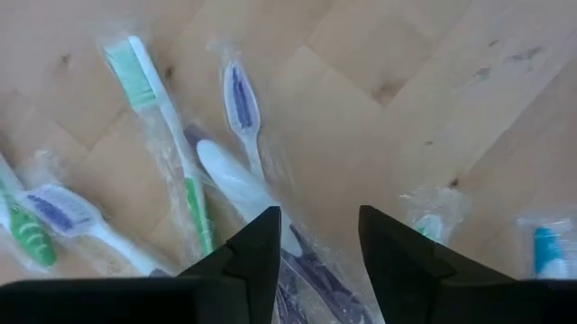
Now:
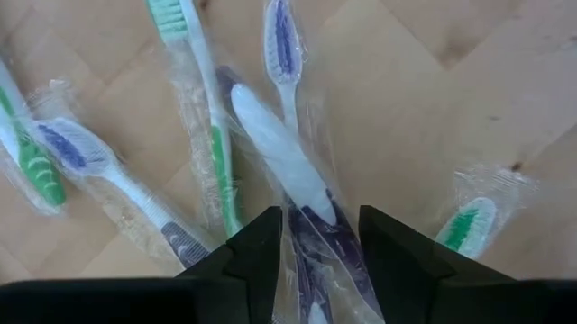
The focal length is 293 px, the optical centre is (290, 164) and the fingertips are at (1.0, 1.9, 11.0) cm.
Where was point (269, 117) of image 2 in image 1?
[235, 166]
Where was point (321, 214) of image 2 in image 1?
[287, 248]
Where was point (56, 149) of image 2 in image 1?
[45, 216]
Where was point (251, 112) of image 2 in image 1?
[215, 166]
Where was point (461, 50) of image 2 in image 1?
[392, 90]
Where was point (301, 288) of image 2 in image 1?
[281, 315]
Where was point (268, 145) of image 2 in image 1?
[236, 191]
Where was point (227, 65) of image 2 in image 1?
[193, 123]
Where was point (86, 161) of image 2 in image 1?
[72, 223]
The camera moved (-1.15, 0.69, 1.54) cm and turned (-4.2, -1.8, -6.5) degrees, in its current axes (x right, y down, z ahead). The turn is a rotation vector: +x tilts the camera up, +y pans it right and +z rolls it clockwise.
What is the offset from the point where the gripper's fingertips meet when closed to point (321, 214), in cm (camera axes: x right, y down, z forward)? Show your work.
In image 1: (287, 248)
Lens distortion: small
With the camera's turn undone = (287, 248) rotated by (4.2, 1.8, 6.5) degrees = (288, 225)
Disparity in x = 288 − 321 = -33 px
Pixels from centre = 288 − 290 = -2 px
Depth = (focal length × move right − pixels from centre × move ahead) ÷ disparity = (293 × (-1.15) − (-2) × 1.54) ÷ (-33) = (-336.95 − (-3.08)) ÷ (-33) = -333.87 ÷ (-33) = 10.1 cm
Right of the camera = (x − centre x) × depth ÷ focal length = (321 − 290) × 10.1 ÷ 293 = 1.1 cm
Down from the camera = (y − centre y) × depth ÷ focal length = (214 − 164) × 10.1 ÷ 293 = 1.7 cm
From the fingertips = (right, down, depth) − fingertips = (1.1, 1.7, 10.1) − (1.0, 1.9, 11.0) = (0.1, -0.2, -0.9) cm
Is that point where the fingertips would close? yes
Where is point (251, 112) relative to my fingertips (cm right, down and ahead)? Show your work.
In image 1: (215, 166)
Lens distortion: small
With the camera's turn undone = (215, 166) rotated by (4.2, 1.8, 6.5) degrees = (226, 137)
Disparity in x = 226 − 251 = -25 px
Pixels from centre = 226 − 290 = -64 px
Depth = (focal length × move right − pixels from centre × move ahead) ÷ disparity = (293 × (-1.15) − (-64) × 1.54) ÷ (-25) = (-336.95 − (-98.56)) ÷ (-25) = -238.39 ÷ (-25) = 9.5 cm
Right of the camera = (x − centre x) × depth ÷ focal length = (251 − 290) × 9.5 ÷ 293 = -1.3 cm
Down from the camera = (y − centre y) × depth ÷ focal length = (112 − 164) × 9.5 ÷ 293 = -1.7 cm
From the fingertips = (right, down, depth) − fingertips = (-1.3, -1.7, 9.5) − (1.0, 1.9, 11.0) = (-2.3, -3.6, -1.5) cm
Is that point where the fingertips would close? no
